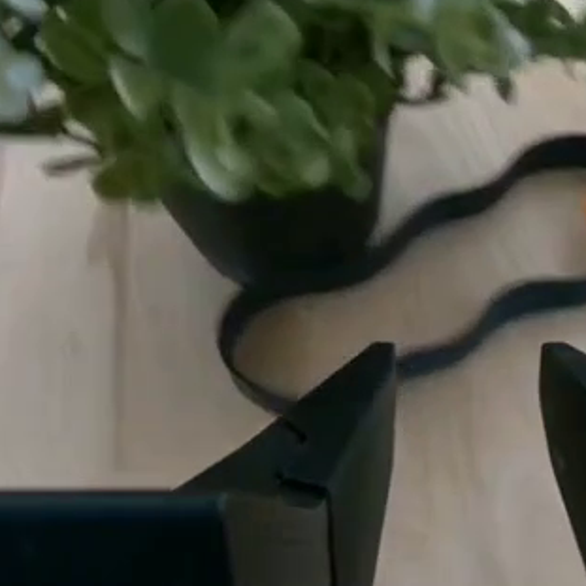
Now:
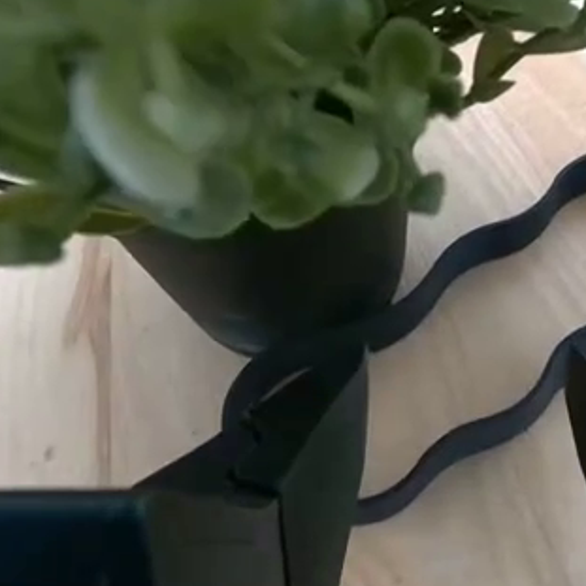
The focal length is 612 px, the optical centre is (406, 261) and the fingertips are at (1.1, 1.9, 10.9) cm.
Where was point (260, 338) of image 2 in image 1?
[254, 273]
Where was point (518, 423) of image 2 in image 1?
[457, 355]
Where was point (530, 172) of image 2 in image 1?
[496, 146]
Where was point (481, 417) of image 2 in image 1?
[426, 345]
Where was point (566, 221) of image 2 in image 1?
[520, 192]
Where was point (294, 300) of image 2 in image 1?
[283, 239]
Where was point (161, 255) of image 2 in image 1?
[181, 203]
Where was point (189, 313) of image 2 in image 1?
[198, 248]
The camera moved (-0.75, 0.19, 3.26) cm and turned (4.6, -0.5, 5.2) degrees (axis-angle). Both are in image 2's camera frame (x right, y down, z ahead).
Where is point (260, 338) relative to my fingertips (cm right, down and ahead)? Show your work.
Match in image 1: (254, 273)
Lens distortion: small
Without the rotation = (254, 273) rotated by (-4.6, 0.5, -5.2) degrees = (263, 336)
Shift in x = 263 - 260 = 3 px, too small to triangulate
Depth ≈ 15.5 cm
Right of the camera = (x - centre x) · depth / focal length = (260 - 406) · 15.5 / 612 = -3.7 cm
Down from the camera = (y - centre y) · depth / focal length = (338 - 261) · 15.5 / 612 = 2.0 cm
From the fingertips = (right, down, depth) - fingertips = (-3.7, 2.0, 15.5) - (1.1, 1.9, 10.9) = (-4.8, 0.1, 4.6) cm
Would the fingertips close on that exact spot? no
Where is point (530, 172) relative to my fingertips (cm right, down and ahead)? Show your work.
Match in image 1: (496, 146)
Lens distortion: small
Without the rotation = (496, 146) rotated by (-4.6, 0.5, -5.2) degrees = (492, 188)
Shift in x = 492 - 530 = -38 px
Pixels from centre = 492 - 406 = 86 px
Depth = (focal length · move right - pixels from centre · move ahead) / shift = (612 · (-0.75) - 86 · 3.26) / (-38) = (-459 - 280.36) / (-38) = -739.36 / (-38) = 19.5 cm
Right of the camera = (x - centre x) · depth / focal length = (530 - 406) · 19.5 / 612 = 4.0 cm
Down from the camera = (y - centre y) · depth / focal length = (172 - 261) · 19.5 / 612 = -2.8 cm
From the fingertips = (right, down, depth) - fingertips = (4.0, -2.8, 19.5) - (1.1, 1.9, 10.9) = (2.9, -4.7, 8.6) cm
Would the fingertips close on that exact spot? no
